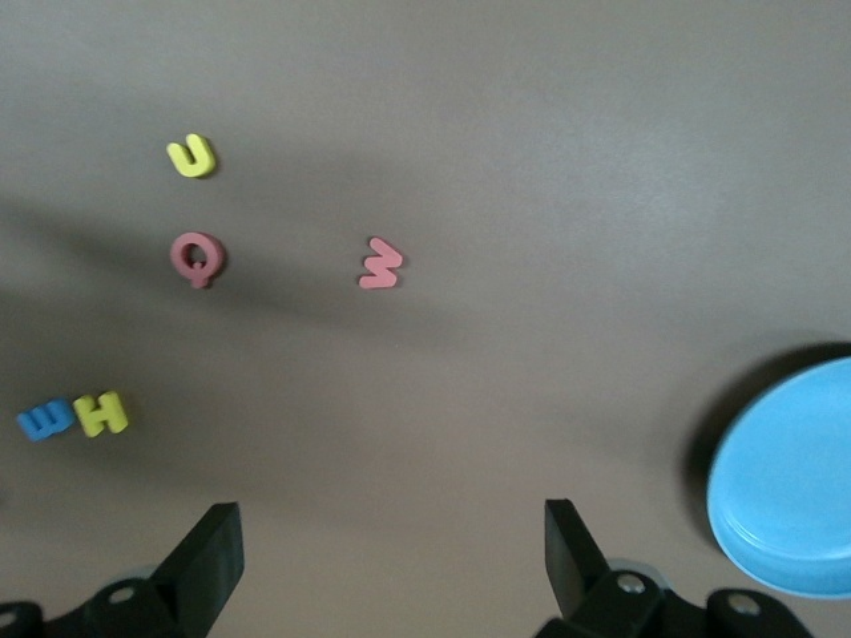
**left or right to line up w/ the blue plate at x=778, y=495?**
right

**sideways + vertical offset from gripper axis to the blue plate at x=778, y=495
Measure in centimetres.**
27.9 cm right and 9.8 cm down

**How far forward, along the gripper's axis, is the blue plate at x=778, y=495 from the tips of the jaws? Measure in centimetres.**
21.1 cm

